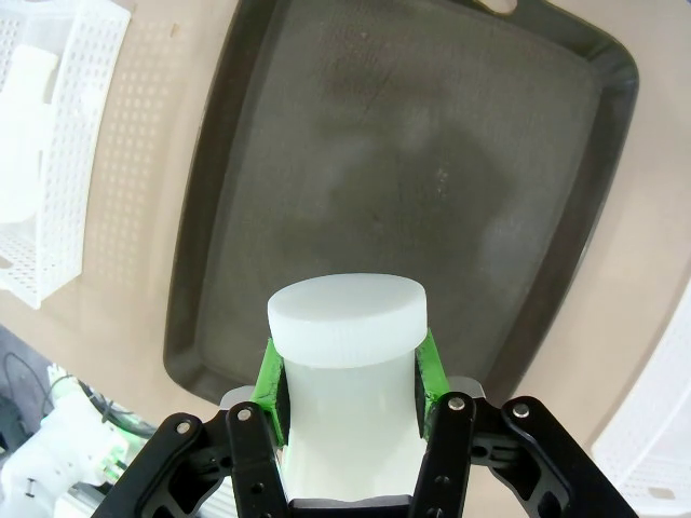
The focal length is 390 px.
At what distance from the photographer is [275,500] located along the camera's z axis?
0.08 meters

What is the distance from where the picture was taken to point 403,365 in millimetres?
130

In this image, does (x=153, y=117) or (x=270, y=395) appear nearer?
(x=270, y=395)

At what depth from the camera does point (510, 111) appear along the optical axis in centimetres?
24.4

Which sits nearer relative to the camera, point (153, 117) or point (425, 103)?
point (425, 103)

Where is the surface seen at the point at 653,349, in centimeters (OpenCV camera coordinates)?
(28.2, 7.4, 27.7)

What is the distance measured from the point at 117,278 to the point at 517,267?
0.36 meters

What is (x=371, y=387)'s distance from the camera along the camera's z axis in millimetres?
126

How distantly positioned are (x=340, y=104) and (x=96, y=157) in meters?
0.23

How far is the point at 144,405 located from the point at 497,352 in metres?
0.38

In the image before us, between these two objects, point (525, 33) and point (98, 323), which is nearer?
point (525, 33)

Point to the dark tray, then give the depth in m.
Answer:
[432,162], 0.265 m

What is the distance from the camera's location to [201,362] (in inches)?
13.48

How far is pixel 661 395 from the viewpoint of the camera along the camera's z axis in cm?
24.1

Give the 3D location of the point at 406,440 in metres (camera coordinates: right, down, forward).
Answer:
(0.022, 0.064, 0.136)

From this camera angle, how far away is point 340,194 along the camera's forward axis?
0.28 meters

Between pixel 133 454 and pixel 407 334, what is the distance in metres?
0.72

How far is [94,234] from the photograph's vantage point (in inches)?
12.94
